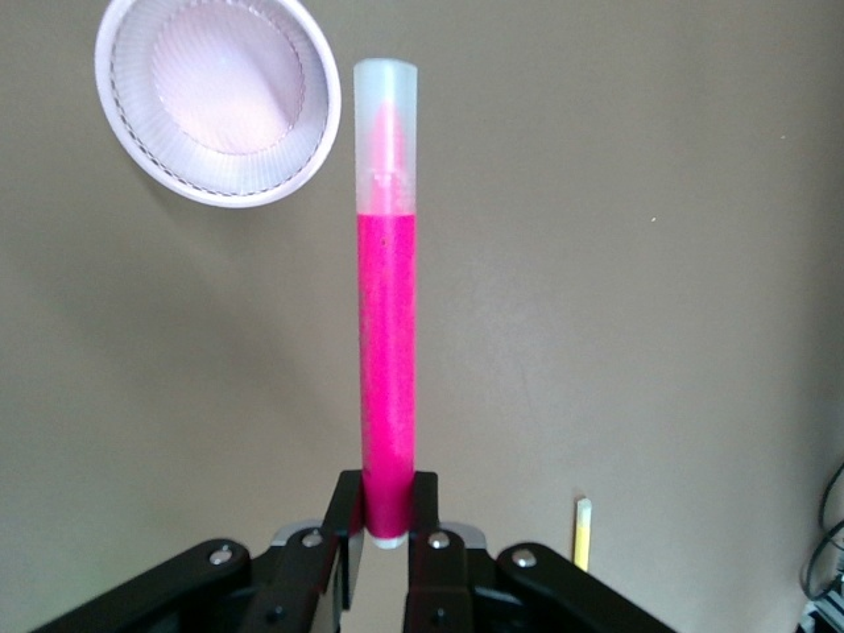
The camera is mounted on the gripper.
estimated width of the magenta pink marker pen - 0.6 inches
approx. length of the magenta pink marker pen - 5.2 inches
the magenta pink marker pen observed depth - 4.9 inches
